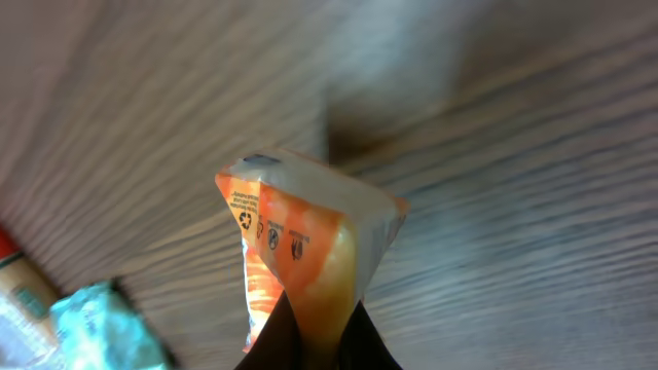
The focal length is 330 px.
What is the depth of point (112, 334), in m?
0.242
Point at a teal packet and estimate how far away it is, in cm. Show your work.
Position in the image: (108, 342)
Edges: (61, 350), (143, 322)
Apparent span = √((143 − 61)² + (350 − 322)²) = 87 px
Actual span ≈ 6.6 cm
Distance = focal length × actual span ÷ apparent span = 330 × 6.6 ÷ 87 = 25.0 cm
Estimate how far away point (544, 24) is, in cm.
11.4
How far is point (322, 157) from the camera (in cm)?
16.0
